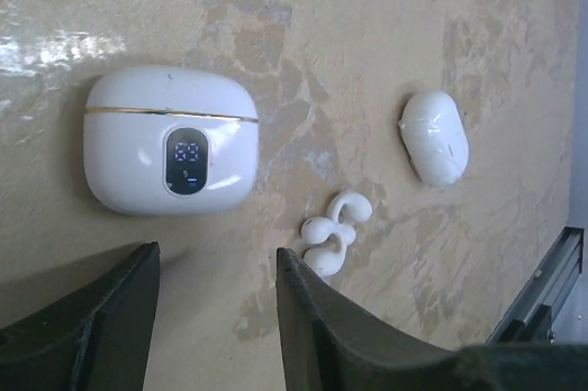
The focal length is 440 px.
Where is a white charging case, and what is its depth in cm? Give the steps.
Location: (171, 132)
Edges: (84, 139), (258, 139)
Span in pixels = 258 − 84 = 174 px
True span ≈ 5.3 cm
Distance from the camera = focal length × true span / span in pixels = 440 × 5.3 / 174 = 13.4 cm
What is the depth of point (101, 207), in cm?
13.8
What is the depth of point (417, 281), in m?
0.298
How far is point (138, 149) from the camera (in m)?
0.119
